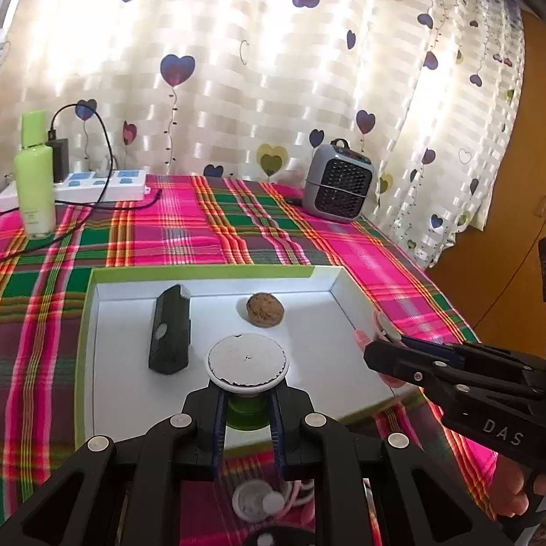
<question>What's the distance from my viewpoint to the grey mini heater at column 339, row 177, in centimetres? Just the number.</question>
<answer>39.7</answer>
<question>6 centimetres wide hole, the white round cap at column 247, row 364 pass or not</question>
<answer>Yes</answer>
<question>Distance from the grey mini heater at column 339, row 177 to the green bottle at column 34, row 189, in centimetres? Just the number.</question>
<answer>43.7</answer>
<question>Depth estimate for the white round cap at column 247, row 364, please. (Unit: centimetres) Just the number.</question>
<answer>10.3</answer>
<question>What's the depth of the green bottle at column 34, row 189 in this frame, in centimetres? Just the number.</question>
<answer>21.2</answer>
